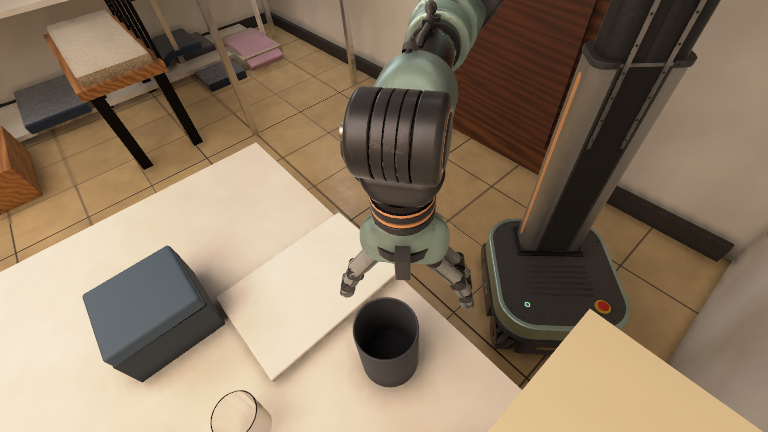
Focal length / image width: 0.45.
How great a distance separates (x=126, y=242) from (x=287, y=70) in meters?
2.365

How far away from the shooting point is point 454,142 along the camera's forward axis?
84.10 inches

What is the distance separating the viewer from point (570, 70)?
1.463 metres

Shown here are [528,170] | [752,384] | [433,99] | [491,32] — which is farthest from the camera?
[528,170]

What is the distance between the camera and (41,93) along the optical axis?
2.556 metres

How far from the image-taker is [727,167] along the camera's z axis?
1.343m

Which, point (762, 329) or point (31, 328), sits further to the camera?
point (762, 329)

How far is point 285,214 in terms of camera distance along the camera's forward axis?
87.1 cm

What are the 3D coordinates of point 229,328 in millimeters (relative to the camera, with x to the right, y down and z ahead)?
(-299, 218, 688)

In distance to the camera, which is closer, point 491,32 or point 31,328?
point 31,328

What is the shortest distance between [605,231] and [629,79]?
1.059 meters

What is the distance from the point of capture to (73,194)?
6.734ft

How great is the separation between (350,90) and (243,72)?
900 mm

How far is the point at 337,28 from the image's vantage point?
278.5 centimetres

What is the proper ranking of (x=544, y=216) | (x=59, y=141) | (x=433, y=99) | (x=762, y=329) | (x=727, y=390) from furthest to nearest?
(x=59, y=141)
(x=544, y=216)
(x=762, y=329)
(x=727, y=390)
(x=433, y=99)

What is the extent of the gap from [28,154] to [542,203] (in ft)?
9.978

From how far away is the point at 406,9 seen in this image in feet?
7.007

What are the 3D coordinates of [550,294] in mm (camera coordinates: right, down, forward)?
(559, 263, 1193)

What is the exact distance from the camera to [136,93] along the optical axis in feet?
8.638

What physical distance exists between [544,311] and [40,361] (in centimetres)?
126.7

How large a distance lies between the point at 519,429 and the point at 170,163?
2.429m

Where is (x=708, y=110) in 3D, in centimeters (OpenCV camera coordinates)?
(118.1, -38.4, 129.3)

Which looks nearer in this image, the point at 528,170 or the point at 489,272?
the point at 489,272
